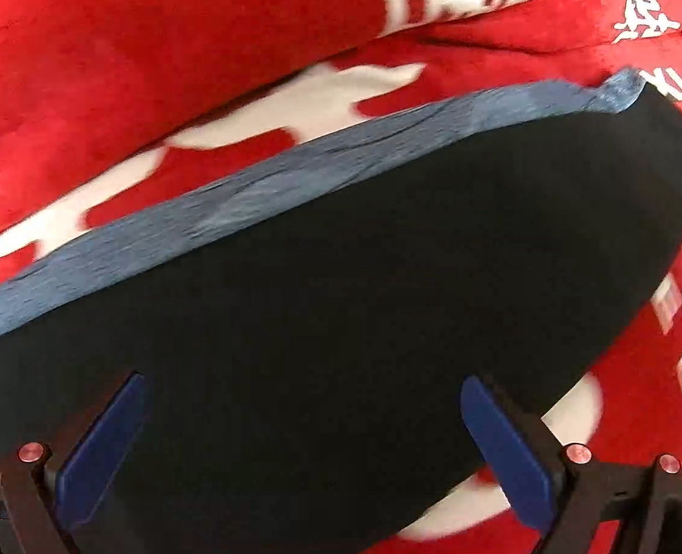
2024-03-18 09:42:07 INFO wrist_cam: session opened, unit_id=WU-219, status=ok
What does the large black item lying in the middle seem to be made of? Fabric
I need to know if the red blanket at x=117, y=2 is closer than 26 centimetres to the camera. Yes
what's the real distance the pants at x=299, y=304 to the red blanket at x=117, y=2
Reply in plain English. Close to 19.5 centimetres.
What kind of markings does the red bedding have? White printed shapes
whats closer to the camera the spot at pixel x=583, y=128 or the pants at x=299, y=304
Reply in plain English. That's the pants at x=299, y=304.
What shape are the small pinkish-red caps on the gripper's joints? Round
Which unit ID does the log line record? The log line records the unit ID WU-219.
